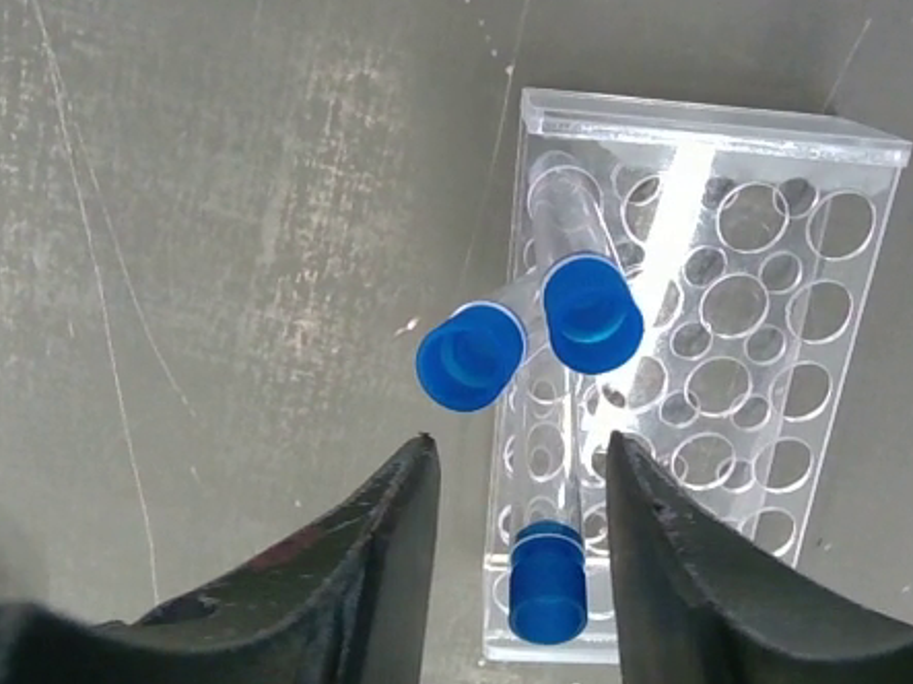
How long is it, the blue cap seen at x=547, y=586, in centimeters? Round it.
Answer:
2 cm
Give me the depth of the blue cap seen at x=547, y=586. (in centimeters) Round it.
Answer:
12 cm
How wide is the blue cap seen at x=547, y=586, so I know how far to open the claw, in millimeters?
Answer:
11 mm
